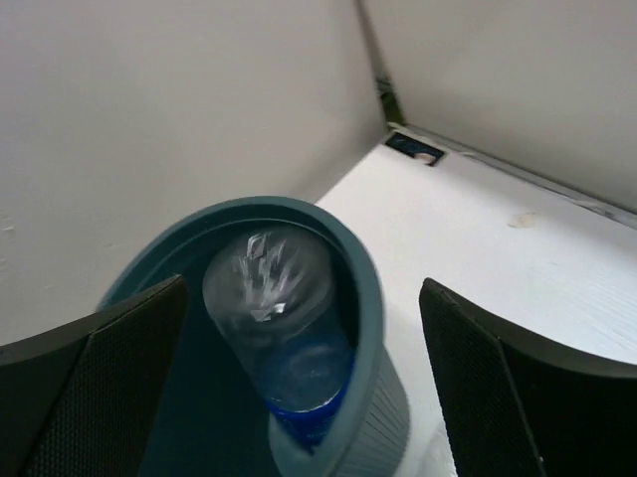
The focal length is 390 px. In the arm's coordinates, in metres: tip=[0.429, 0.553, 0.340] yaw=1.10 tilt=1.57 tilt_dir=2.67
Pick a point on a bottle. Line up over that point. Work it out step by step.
Bottle: at (269, 285)
Where the gripper would land: (359, 357)
Offset right in the image ≈ -0.077 m
Offset up in the image ≈ 0.081 m
Image right, in the arm's axes = (cos(yaw), sin(yaw)) = (cos(1.10), sin(1.10)) = (0.454, 0.891)
Image up, in the arm's axes = (-sin(yaw), cos(yaw)) = (-0.891, 0.454)
Move = offset right × image right + offset up × image up = -0.077 × (0.454, 0.891) + 0.081 × (-0.891, 0.454) = (-0.107, -0.032) m
Goal = tip + move = (0.429, 0.553) + (-0.107, -0.032) = (0.322, 0.521) m
Distance to move = √((-0.107)² + (-0.032)²) = 0.112 m
Lined up before moving (within 0.02 m)? 0.112 ≥ 0.02, so no
